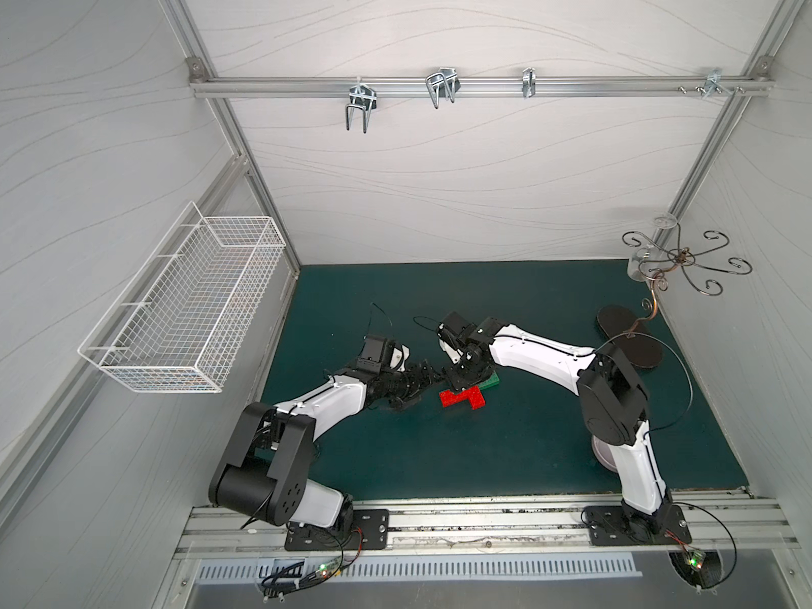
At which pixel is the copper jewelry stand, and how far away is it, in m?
(635, 338), 1.040 m
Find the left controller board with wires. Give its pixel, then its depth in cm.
(276, 583), 69.1 cm
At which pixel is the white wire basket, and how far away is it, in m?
(184, 317), 0.703 m
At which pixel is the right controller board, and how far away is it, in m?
(702, 568), 0.735 m
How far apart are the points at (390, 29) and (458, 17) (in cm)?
14.0
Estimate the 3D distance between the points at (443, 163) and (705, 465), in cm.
95.9
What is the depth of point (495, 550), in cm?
73.4
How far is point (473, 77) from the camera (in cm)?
82.8
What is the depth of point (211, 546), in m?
0.733
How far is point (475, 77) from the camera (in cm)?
82.4
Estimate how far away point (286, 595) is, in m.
0.686
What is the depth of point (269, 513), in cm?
42.6
